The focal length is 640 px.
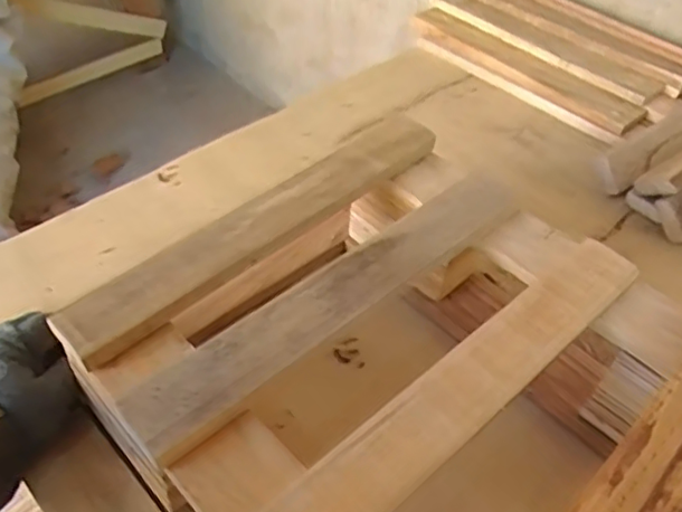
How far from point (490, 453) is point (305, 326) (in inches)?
7.40

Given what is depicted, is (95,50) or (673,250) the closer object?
(673,250)

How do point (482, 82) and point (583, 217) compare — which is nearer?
point (583, 217)

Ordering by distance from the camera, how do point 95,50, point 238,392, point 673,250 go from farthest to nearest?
point 95,50 → point 673,250 → point 238,392

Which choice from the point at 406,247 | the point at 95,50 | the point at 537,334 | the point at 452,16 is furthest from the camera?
the point at 95,50

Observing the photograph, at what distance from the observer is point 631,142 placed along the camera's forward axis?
2.527 feet

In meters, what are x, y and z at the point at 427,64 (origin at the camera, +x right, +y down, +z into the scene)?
(0.126, -0.280, 0.932)

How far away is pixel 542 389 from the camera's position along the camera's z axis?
0.541 meters

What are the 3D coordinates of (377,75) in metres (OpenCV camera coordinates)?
(0.053, -0.261, 0.925)

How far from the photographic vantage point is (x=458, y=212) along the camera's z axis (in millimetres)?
507

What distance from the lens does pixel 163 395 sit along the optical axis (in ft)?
1.257

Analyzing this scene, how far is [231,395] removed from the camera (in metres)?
0.385

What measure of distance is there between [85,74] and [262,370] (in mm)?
1987

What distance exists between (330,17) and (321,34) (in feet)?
0.273

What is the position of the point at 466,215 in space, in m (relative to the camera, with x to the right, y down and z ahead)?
(0.100, -0.032, 0.508)

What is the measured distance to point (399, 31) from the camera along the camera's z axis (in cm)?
146.2

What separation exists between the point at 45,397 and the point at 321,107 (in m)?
0.505

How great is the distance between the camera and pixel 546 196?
2.430 feet

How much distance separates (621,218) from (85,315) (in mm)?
579

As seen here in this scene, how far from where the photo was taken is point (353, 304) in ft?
1.441

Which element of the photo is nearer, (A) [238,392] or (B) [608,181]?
(A) [238,392]

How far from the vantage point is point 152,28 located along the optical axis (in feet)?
6.900

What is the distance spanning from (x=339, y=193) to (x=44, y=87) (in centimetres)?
183.9
